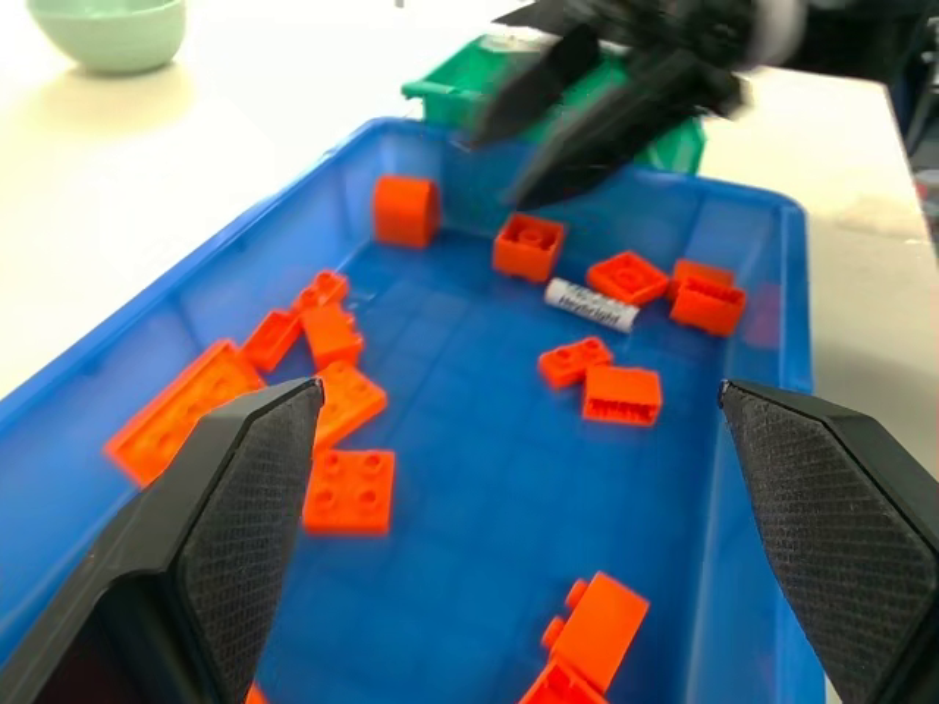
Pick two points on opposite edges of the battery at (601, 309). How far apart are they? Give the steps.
Actual span: about 4.5 cm
Opposite edges: (546, 288), (632, 321)
Span in pixels = sqrt((632 - 546)^2 + (321 - 288)^2) = 92 px
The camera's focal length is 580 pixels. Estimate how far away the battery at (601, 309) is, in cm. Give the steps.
Depth = focal length * actual span / span in pixels = 580 * 4.5 / 92 = 28.4 cm
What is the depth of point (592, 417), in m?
0.242
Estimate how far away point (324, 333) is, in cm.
25.5
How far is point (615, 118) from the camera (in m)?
0.200
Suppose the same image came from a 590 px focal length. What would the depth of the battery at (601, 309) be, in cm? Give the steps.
Depth = focal length * actual span / span in pixels = 590 * 4.5 / 92 = 28.9 cm
